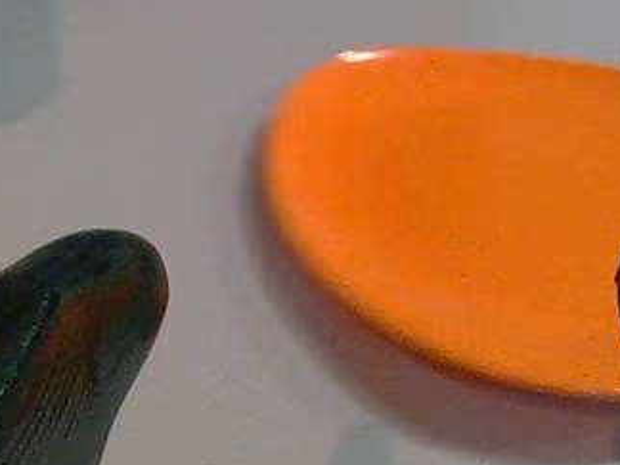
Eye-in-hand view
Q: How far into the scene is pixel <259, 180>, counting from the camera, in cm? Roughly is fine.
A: 29 cm
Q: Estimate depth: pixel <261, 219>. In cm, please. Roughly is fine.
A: 27 cm
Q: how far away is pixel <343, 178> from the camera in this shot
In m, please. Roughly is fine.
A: 0.29 m
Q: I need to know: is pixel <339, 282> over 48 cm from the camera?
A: Nope
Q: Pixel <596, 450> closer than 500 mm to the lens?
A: Yep
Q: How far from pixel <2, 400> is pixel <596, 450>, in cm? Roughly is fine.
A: 18 cm
